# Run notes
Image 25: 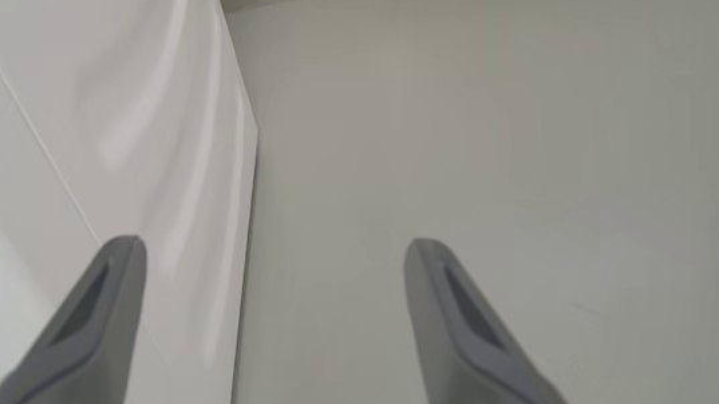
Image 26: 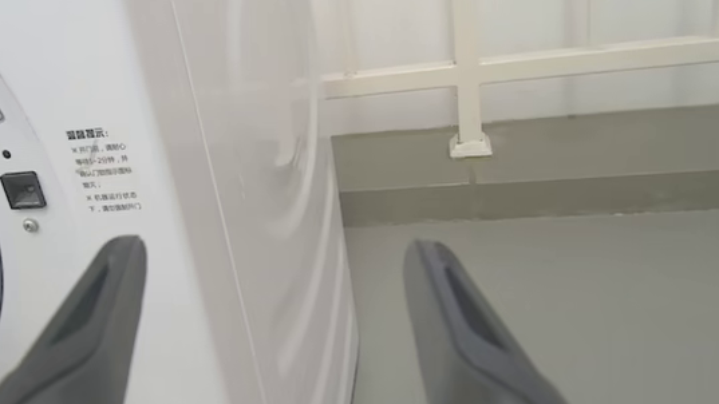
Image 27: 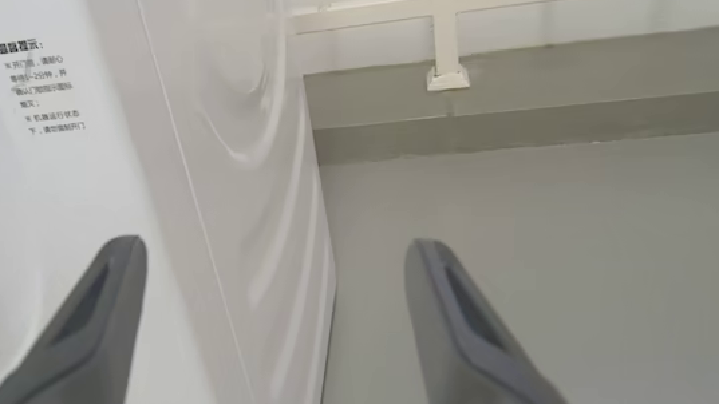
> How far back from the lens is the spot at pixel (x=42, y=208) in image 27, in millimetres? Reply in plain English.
I'd say 318 millimeters.
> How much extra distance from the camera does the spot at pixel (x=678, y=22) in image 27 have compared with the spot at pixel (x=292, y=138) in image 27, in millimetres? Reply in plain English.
That's about 591 millimeters.
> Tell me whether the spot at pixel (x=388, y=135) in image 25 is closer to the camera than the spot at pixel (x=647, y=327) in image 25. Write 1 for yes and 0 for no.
0
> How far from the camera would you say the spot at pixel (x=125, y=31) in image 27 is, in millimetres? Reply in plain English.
The camera is 296 millimeters from the spot at pixel (x=125, y=31) in image 27.
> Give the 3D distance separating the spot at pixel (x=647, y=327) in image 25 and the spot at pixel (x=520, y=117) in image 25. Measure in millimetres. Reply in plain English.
About 277 millimeters apart.
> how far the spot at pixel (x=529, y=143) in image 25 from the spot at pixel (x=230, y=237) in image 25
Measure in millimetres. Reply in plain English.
Roughly 319 millimeters in a straight line.
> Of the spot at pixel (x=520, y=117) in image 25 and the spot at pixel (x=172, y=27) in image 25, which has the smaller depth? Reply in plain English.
The spot at pixel (x=172, y=27) in image 25, I think.
